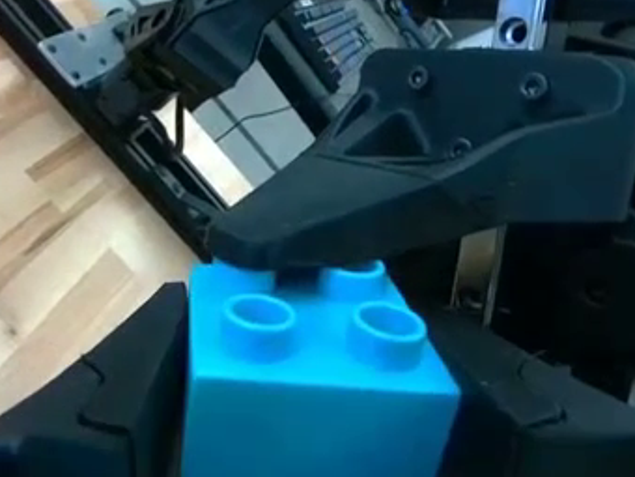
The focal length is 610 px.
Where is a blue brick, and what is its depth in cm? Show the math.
Pixel: (310, 386)
Opposite edges: (187, 386), (458, 390)
Apparent size = sqrt((458 - 187)^2 + (390 - 386)^2) = 271 px
Physical size: about 3.2 cm
Depth = focal length * physical size / apparent size = 610 * 3.2 / 271 = 7.2 cm
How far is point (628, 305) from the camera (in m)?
0.133
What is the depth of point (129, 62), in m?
0.533
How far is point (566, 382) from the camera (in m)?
0.067
